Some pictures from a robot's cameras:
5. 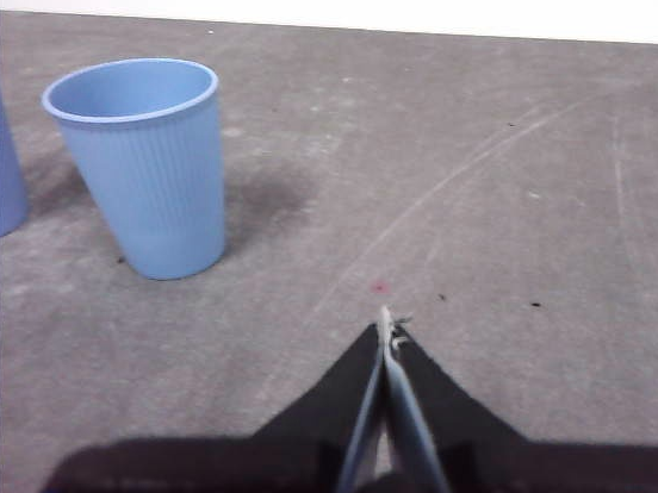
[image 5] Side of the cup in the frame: left.
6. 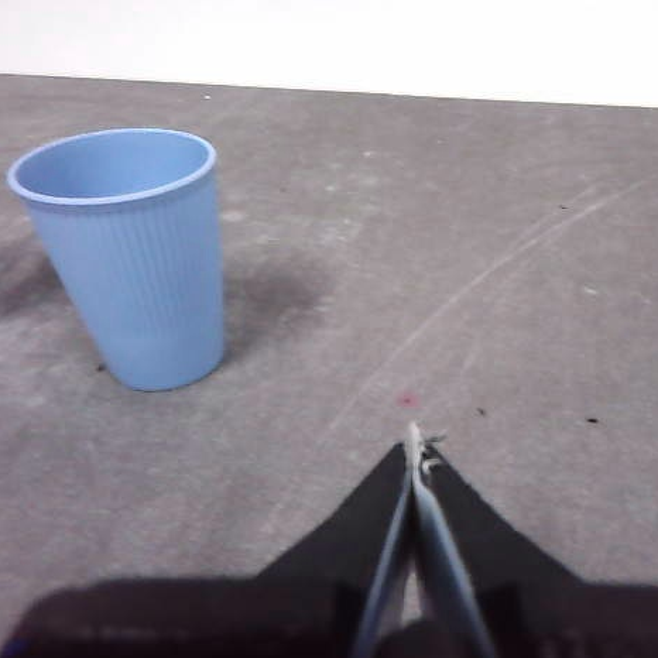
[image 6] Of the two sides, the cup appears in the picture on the left.
